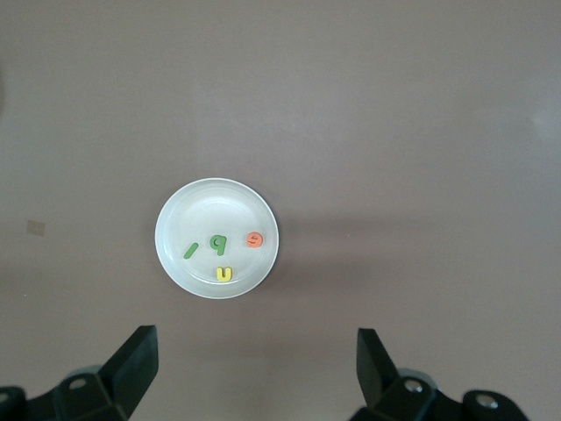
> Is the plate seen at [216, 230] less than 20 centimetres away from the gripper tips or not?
No
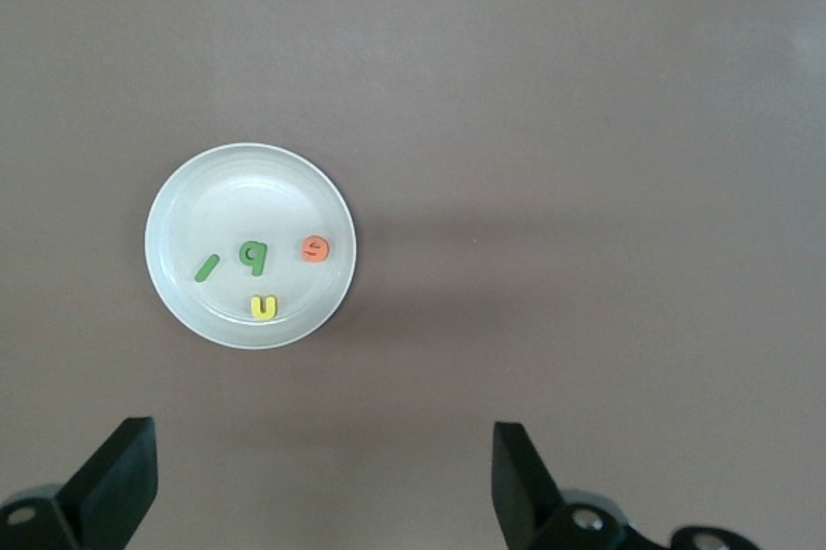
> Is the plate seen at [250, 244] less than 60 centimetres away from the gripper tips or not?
Yes
